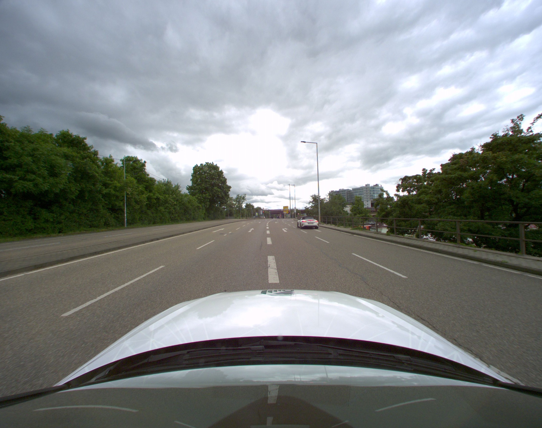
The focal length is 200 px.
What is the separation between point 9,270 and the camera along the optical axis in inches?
207

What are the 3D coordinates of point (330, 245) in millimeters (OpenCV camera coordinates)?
(2723, 1560, 9830)

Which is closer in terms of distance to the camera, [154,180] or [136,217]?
[136,217]

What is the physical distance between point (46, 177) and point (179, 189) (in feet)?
85.2

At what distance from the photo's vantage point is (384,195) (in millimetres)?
14297

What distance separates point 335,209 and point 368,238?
57.6ft

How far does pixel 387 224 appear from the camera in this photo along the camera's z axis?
1365 centimetres

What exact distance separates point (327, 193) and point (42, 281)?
32.4 meters

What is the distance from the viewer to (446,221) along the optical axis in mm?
9483

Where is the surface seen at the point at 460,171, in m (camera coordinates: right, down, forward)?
(11.10, -2.42, 12.12)

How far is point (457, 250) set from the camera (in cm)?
745

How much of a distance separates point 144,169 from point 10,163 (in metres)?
15.9

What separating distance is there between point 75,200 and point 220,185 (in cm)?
3877

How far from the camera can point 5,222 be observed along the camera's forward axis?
13118mm

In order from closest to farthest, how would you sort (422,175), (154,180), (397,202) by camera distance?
(397,202), (422,175), (154,180)

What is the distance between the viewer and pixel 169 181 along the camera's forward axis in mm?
38891

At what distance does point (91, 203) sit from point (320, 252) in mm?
22833

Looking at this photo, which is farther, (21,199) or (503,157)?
(21,199)

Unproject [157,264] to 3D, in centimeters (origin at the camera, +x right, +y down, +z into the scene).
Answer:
(-362, 159, 628)

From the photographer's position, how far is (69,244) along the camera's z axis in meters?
10.9

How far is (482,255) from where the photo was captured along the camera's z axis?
652 cm

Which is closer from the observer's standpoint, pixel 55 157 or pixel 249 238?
pixel 249 238

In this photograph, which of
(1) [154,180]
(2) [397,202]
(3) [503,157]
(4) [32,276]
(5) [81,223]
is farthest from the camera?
(1) [154,180]
